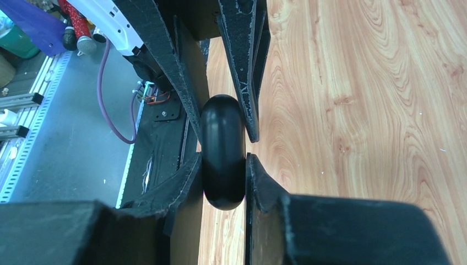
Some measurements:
Question: how big is the capsule seen at 222,124 lengthwise
Answer: 63 mm

Question: Do you know how wide the capsule seen at 222,124 is?
Answer: 24 mm

Question: From the camera, how far is the capsule seen at 222,124?
Answer: 125 mm

